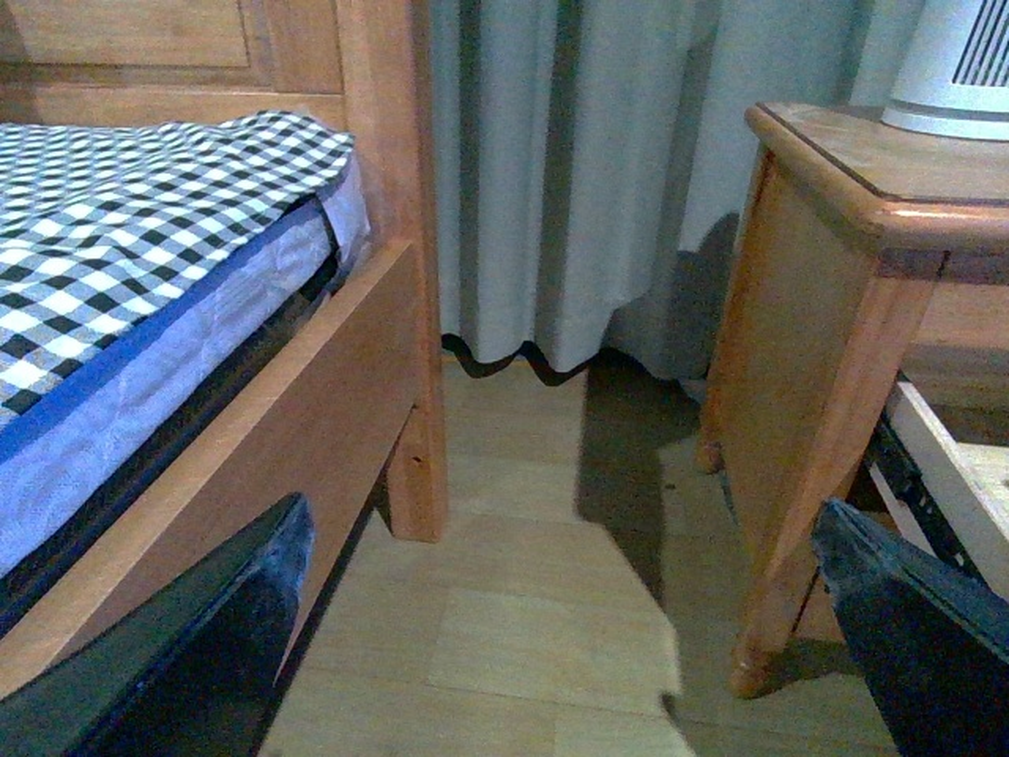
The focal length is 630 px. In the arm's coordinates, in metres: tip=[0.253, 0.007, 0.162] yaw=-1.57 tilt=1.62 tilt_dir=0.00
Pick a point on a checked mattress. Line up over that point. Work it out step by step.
Checked mattress: pixel (141, 237)
Where the gripper would land: below the image
Error right in the image ≈ -0.180 m
Error up in the image ≈ 0.216 m
Image right, in the arm's axes = (cos(yaw), sin(yaw)) = (cos(-1.57), sin(-1.57)) = (0.001, -1.000)
Image up, in the arm's axes = (-sin(yaw), cos(yaw)) = (1.000, 0.001)
Move = error right × image right + error up × image up = -0.180 × (0.001, -1.000) + 0.216 × (1.000, 0.001) = (0.216, 0.180) m
Goal = tip + move = (0.253, 0.007) + (0.216, 0.180) = (0.469, 0.187) m
Length of the move = √(0.216² + 0.180²) = 0.281 m
Already lined up (within 0.02 m)? 0.281 ≥ 0.02, so no
